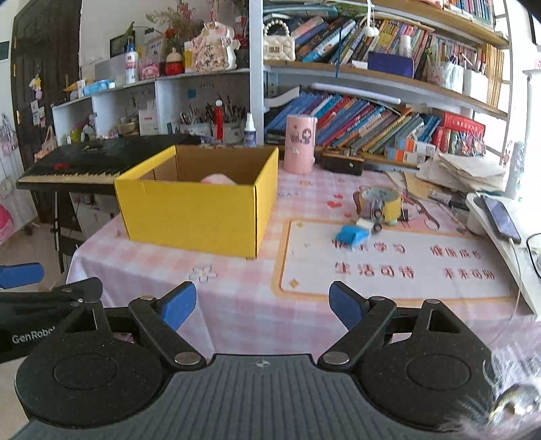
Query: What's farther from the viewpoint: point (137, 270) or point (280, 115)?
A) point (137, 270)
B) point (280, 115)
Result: B)
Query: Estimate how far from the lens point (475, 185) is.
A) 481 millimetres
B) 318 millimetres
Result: A)
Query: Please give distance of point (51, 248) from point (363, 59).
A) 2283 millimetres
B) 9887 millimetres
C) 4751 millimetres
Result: A)
